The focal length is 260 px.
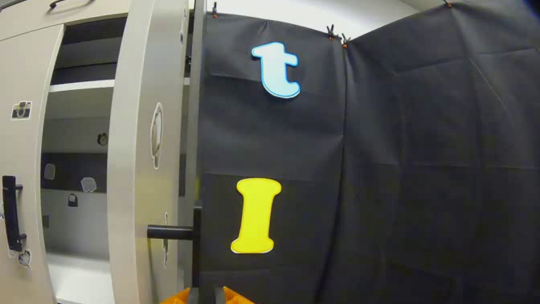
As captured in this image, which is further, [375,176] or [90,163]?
[375,176]

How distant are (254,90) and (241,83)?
0.167ft

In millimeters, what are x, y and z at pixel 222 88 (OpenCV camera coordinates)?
(-146, -240, 813)

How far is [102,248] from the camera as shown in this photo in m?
0.465

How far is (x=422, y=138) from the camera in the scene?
2.263 feet

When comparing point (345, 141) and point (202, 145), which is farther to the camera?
point (345, 141)

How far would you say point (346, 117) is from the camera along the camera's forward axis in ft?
3.166

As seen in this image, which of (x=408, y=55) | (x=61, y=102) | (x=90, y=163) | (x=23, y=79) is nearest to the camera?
(x=23, y=79)

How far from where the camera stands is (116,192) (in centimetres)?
10.3

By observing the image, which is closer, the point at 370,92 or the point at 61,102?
the point at 61,102

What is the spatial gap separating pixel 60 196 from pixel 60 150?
0.127 metres

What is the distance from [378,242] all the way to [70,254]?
0.903 meters

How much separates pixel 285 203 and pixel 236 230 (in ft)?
0.640

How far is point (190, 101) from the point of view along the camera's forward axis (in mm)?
340

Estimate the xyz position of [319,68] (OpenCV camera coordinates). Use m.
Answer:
(0.206, -0.364, 0.948)

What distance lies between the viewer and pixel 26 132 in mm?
260

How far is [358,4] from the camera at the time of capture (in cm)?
116.7

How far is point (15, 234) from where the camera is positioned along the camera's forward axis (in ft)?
0.717

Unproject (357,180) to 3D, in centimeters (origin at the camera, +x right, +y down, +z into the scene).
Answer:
(32.0, 10.7, 88.2)

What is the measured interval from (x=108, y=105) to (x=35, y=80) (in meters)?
0.159

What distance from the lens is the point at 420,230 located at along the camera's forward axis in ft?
2.094

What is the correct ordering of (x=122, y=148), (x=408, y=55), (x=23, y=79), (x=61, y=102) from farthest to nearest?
(x=408, y=55)
(x=61, y=102)
(x=23, y=79)
(x=122, y=148)

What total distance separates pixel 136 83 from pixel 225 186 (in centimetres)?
70.6
